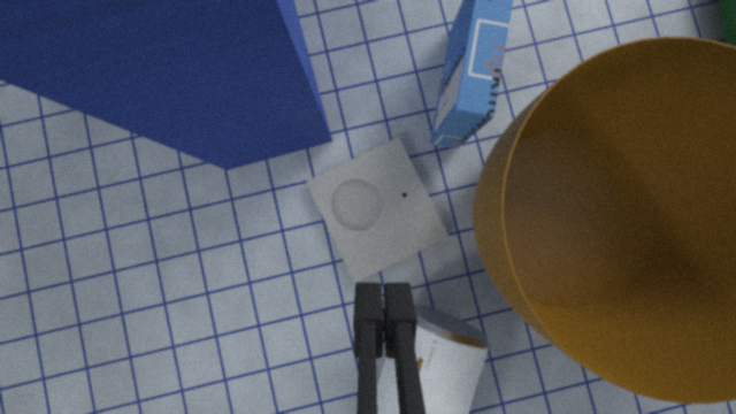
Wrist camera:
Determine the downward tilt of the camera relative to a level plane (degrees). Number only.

86

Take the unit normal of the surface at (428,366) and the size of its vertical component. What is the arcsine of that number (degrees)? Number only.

69

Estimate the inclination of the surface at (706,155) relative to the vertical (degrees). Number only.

14

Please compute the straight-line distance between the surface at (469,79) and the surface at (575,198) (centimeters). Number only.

15.6

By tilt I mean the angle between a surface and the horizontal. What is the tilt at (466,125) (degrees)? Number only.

90

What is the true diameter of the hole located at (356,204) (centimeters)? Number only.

4.5

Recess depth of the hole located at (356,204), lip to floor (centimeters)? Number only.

0.4

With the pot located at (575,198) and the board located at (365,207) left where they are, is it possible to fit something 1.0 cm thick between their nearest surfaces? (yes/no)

Yes.

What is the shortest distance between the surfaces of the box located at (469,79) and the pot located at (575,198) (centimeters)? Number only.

1.2

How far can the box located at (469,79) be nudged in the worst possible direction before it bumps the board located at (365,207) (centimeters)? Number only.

2.3

